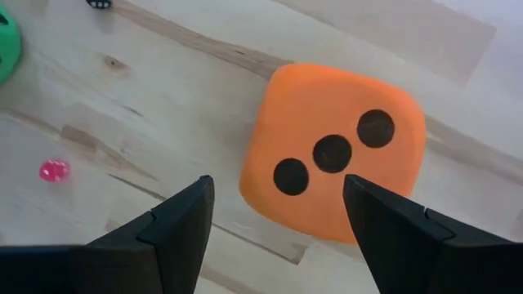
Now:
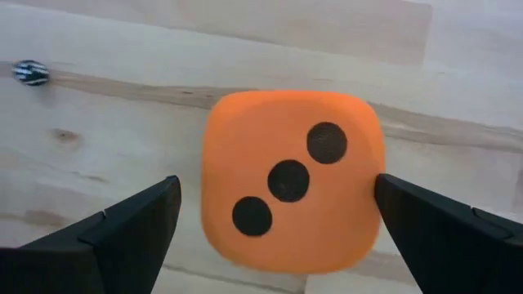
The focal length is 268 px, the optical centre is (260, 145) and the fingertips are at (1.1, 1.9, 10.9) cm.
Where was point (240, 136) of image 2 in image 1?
[301, 102]
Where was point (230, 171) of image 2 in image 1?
[284, 131]
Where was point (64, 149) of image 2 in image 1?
[110, 76]
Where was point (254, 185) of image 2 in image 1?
[300, 150]
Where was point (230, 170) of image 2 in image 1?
[285, 130]
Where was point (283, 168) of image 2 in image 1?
[330, 141]
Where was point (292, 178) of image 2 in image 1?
[336, 152]
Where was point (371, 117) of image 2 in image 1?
[420, 117]
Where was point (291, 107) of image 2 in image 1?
[352, 87]
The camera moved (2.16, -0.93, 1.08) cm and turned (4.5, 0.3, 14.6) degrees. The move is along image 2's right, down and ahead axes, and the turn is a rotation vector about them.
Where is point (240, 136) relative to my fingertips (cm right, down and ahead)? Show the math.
In image 1: (301, 102)
Lens distortion: small
Corrected for the turn = (301, 102) rotated by (-4.5, -0.3, -14.6) degrees = (290, 115)
Shift in x = 290 − 240 = 50 px
Pixels from centre = 290 − 260 = 30 px
Depth = (focal length × move right − pixels from centre × move ahead) / shift = (268 × 2.16 − 30 × 1.08) / 50 = (578.88 − 32.4) / 50 = 546.48 / 50 = 10.9 cm
Right of the camera = (x − centre x) × depth / focal length = (240 − 260) × 10.9 / 268 = -0.8 cm
Down from the camera = (y − centre y) × depth / focal length = (136 − 145) × 10.9 / 268 = -0.4 cm
Offset = (right, down, depth) − fingertips = (-0.8, -0.4, 10.9) − (1.1, 1.9, 10.9) = (-1.9, -2.3, 0.0) cm
Is that point where the fingertips would close? no
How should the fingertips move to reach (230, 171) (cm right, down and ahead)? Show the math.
In image 1: (284, 131)
Lens distortion: small
Corrected for the turn = (284, 131) rotated by (-4.5, -0.3, -14.6) degrees = (281, 146)
Shift in x = 281 − 230 = 51 px
Pixels from centre = 281 − 260 = 21 px
Depth = (focal length × move right − pixels from centre × move ahead) / shift = (268 × 2.16 − 21 × 1.08) / 51 = (578.88 − 22.68) / 51 = 556.2 / 51 = 10.9 cm
Right of the camera = (x − centre x) × depth / focal length = (230 − 260) × 10.9 / 268 = -1.2 cm
Down from the camera = (y − centre y) × depth / focal length = (171 − 145) × 10.9 / 268 = 1.1 cm
Offset = (right, down, depth) − fingertips = (-1.2, 1.1, 10.9) − (1.1, 1.9, 10.9) = (-2.3, -0.8, 0.0) cm
Is that point where the fingertips would close? maybe
